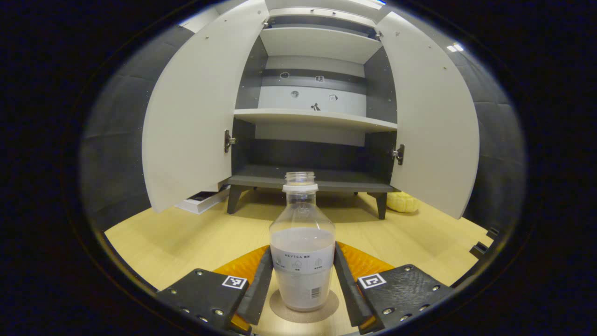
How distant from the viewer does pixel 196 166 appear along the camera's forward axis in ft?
0.78

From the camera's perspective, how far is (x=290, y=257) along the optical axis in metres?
0.10

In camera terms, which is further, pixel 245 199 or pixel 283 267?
pixel 245 199

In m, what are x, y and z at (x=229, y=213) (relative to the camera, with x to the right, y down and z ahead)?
(-0.223, 0.158, 0.426)

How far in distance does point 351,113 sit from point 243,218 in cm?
67.4

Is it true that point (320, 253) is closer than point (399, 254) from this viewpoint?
Yes

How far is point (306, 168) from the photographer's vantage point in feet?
1.94

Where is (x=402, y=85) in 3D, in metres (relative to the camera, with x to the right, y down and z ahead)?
(0.319, -0.296, 0.299)

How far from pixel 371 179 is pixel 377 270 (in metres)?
0.44

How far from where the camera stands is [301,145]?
613mm

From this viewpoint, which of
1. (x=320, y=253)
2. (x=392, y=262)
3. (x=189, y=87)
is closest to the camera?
(x=320, y=253)

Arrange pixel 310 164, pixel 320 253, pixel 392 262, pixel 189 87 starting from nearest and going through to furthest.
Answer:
1. pixel 320 253
2. pixel 189 87
3. pixel 392 262
4. pixel 310 164

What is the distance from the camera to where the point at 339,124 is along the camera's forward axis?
1.488 feet

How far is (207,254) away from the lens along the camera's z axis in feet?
0.78

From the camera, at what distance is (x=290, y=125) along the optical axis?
583 mm

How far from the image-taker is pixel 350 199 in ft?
2.00

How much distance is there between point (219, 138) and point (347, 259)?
353 mm

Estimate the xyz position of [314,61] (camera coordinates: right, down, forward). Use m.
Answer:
(0.082, -0.631, 0.561)

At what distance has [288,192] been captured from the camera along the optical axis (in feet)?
0.40

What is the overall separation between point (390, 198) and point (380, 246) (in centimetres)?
26.5

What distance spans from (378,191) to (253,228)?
1.227ft

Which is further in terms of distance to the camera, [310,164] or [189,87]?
[310,164]

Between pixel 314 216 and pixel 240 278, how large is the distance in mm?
81
